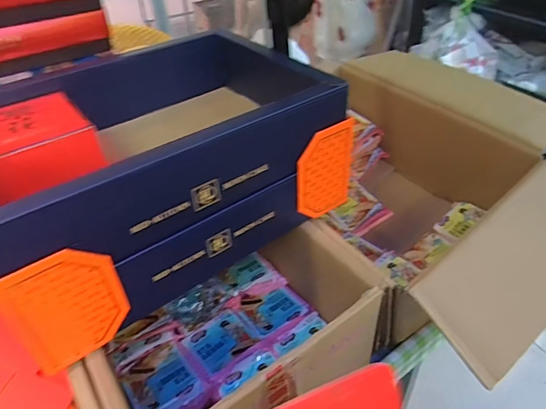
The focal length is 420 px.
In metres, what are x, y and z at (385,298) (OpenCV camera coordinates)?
(0.121, 0.101, 0.451)

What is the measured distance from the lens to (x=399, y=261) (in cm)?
59.3

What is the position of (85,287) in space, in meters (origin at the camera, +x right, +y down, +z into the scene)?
(-0.154, 0.069, 0.358)

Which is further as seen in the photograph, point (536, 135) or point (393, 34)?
point (393, 34)

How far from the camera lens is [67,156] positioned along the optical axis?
1.397ft

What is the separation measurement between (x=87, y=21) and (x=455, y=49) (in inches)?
59.15

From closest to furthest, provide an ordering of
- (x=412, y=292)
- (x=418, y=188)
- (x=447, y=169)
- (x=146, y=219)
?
(x=146, y=219) → (x=412, y=292) → (x=447, y=169) → (x=418, y=188)

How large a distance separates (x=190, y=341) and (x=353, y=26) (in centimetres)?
166.1

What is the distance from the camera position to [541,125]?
665 mm

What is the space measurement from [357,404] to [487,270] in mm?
337

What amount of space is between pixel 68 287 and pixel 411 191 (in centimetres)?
60.7

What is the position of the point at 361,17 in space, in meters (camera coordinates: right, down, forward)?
(0.398, -0.837, 1.869)

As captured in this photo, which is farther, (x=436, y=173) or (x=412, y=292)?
(x=436, y=173)

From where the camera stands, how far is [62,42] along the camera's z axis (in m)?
0.56

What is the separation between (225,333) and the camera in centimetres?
57.9

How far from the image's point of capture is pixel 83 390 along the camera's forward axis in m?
0.38

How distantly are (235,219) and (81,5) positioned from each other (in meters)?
0.35

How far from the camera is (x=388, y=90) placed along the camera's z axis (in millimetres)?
676

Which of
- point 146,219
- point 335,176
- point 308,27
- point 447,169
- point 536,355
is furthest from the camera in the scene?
point 308,27

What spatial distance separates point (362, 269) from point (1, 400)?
1.385ft

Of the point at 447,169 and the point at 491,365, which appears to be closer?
the point at 491,365

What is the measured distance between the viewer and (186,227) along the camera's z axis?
0.40 metres

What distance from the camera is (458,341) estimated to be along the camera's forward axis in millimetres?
428
